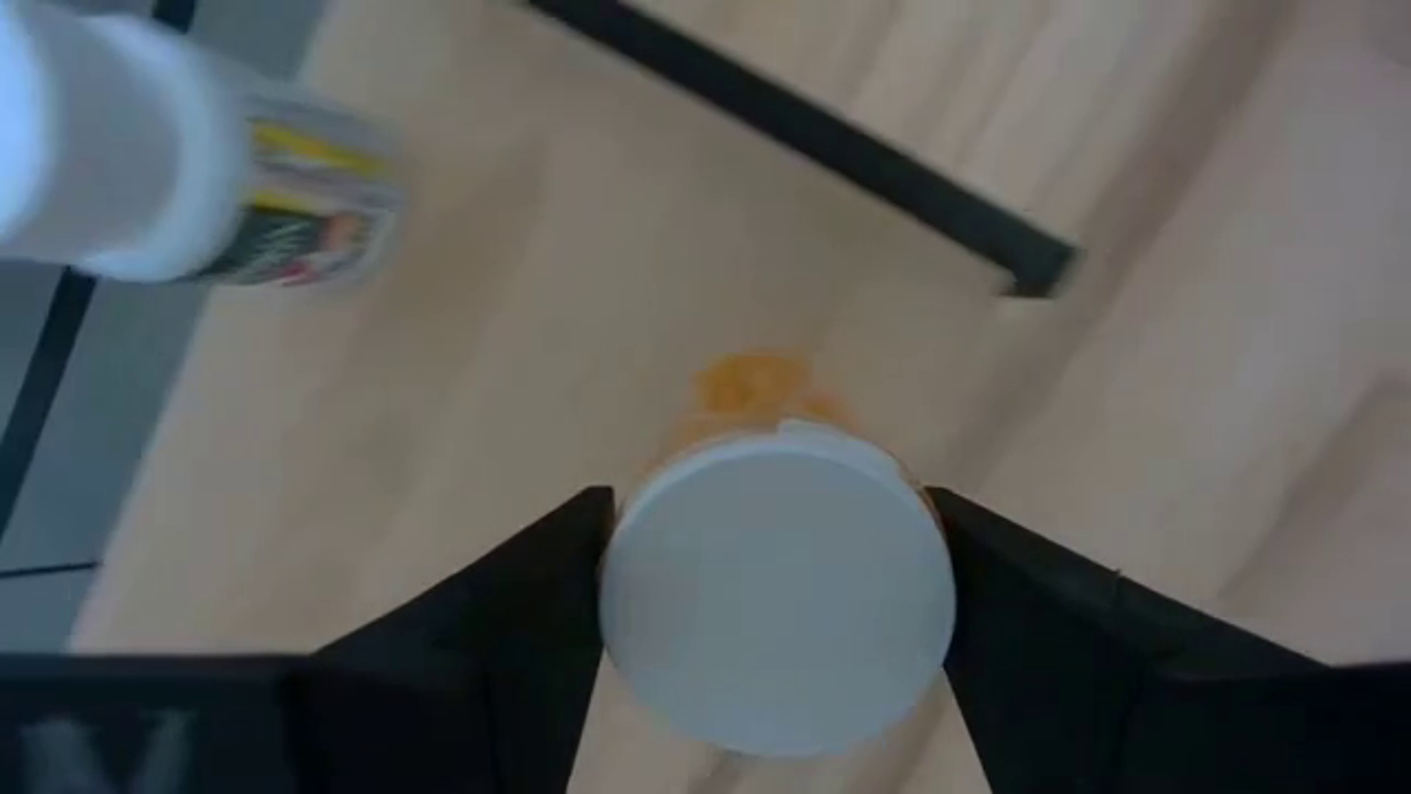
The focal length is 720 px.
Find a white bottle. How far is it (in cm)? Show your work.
Pixel: (188, 175)
Opposite edges: (173, 279), (209, 54)
Size in the image = √((209 - 173)² + (279 - 54)²) = 228 px
Real size ≈ 4.4 cm
Distance from the camera = focal length · real size / size in the image = 720 · 4.4 / 228 = 13.9 cm
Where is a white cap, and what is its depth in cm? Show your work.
Pixel: (777, 607)
Opposite edges: (607, 643), (947, 549)
Size in the image = √((947 - 607)² + (643 - 549)²) = 353 px
Real size ≈ 4.3 cm
Distance from the camera = focal length · real size / size in the image = 720 · 4.3 / 353 = 8.8 cm
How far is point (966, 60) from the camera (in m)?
0.306
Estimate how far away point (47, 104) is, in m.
0.107
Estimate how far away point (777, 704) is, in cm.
8.9
